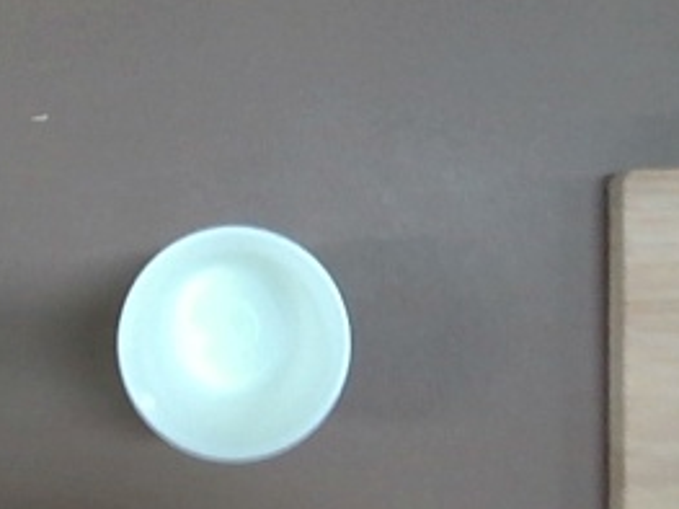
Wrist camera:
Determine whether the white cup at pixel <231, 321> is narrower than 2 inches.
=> No
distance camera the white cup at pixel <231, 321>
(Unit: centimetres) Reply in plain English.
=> Measured from the camera, the white cup at pixel <231, 321> is 39.0 centimetres away.
